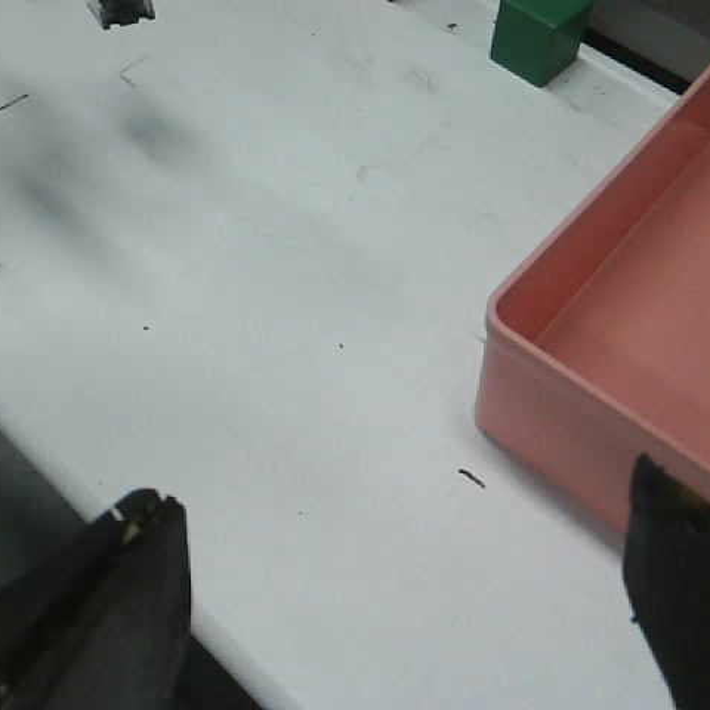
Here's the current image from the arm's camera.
[INFO] the pink bin at (682, 326) L-R distance from jaws: 17 centimetres to the right
[INFO] the pink bin at (682, 326) distance to camera: 42 centimetres
